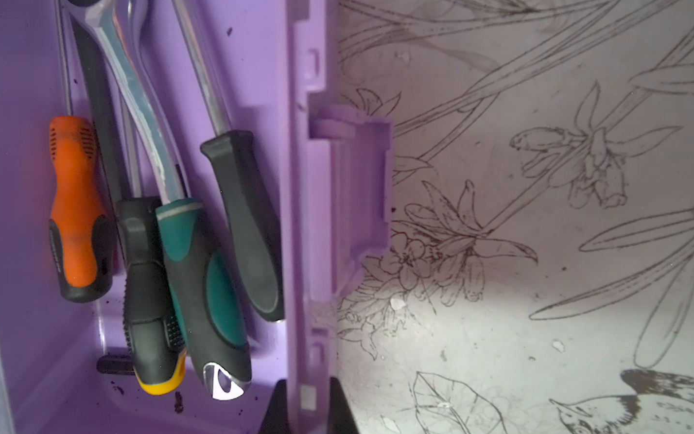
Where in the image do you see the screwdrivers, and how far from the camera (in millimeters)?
(79, 209), 130 millimeters

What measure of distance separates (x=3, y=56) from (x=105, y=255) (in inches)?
3.28

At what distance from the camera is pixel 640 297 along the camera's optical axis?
0.13 metres

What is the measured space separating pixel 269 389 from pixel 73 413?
99mm

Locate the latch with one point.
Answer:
[356,189]

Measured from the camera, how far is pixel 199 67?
0.12m

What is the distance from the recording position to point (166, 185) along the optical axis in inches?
5.09

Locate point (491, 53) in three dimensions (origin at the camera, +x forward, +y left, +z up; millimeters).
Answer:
(123, -50, 54)

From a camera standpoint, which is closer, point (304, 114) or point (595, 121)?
point (304, 114)

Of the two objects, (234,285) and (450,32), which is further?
(234,285)

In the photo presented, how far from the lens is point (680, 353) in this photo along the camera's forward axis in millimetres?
132

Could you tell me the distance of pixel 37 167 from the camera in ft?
0.41

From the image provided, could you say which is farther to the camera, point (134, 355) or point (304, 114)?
point (134, 355)

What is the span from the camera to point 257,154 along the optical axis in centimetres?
13.5

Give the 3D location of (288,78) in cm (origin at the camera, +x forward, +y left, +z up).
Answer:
(6.9, 1.3, 2.8)

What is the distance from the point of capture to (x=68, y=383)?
0.492ft

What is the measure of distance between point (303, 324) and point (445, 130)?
0.09 metres

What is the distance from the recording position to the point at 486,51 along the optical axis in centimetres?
12.3

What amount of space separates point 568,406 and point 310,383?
0.12 meters
